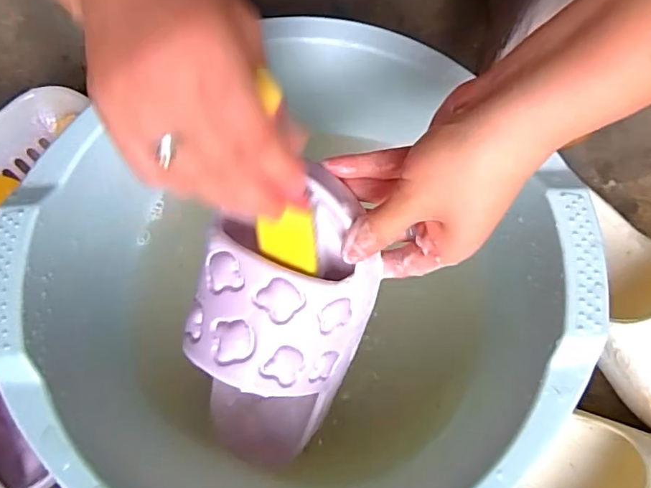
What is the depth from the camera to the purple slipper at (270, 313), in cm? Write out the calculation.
Opposite edges: (329, 173), (224, 444)
Actual size parallel to the image plane ≈ 18.9 cm
Size in the image = √((329 − 224)² + (444 − 173)²) = 291 px
Focal length ≈ 520 px
Depth = focal length × actual size ÷ size in the image = 520 × 18.9 ÷ 291 = 33.8 cm
